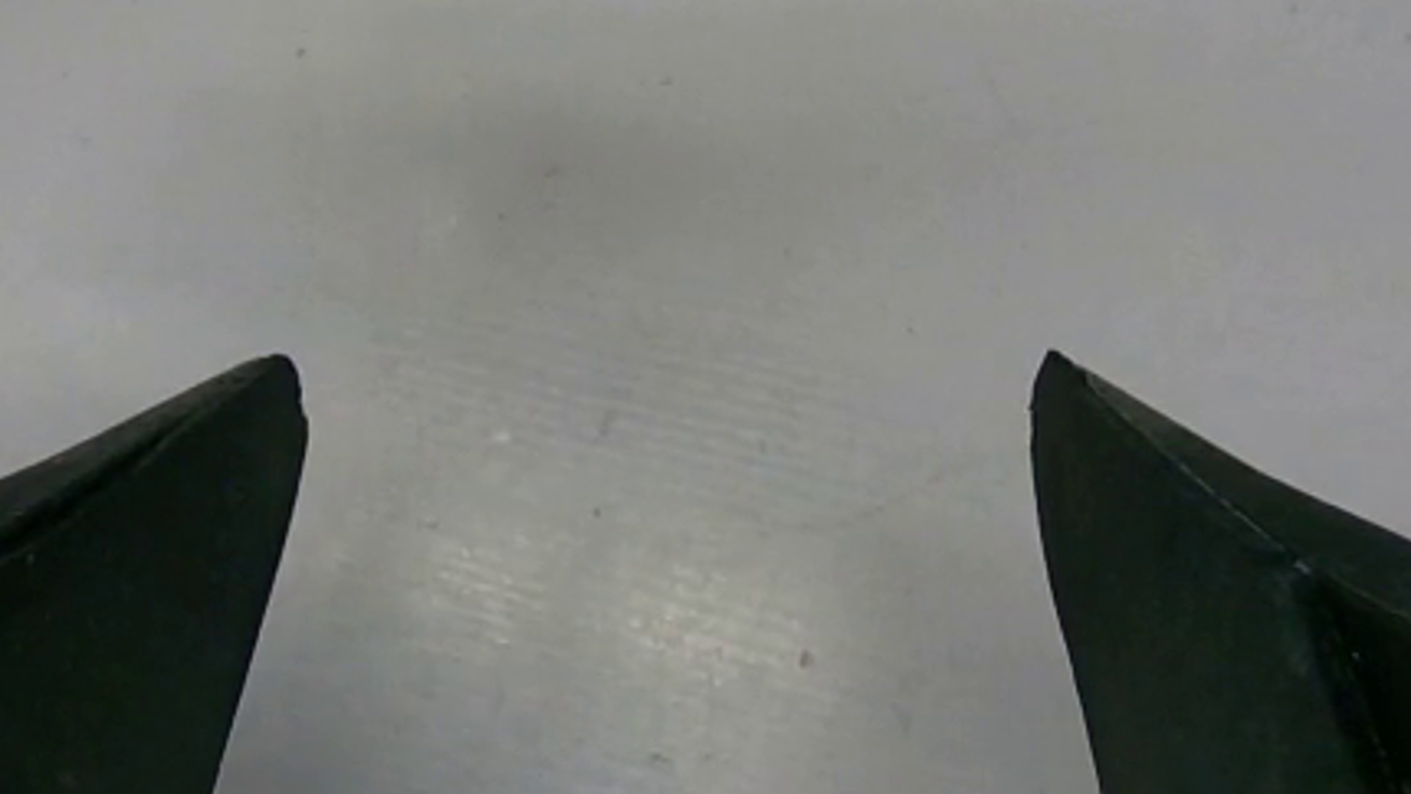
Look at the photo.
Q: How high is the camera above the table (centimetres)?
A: 28.5
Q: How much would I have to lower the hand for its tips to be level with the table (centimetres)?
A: 15.1
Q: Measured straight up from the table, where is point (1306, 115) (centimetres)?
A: 0.0
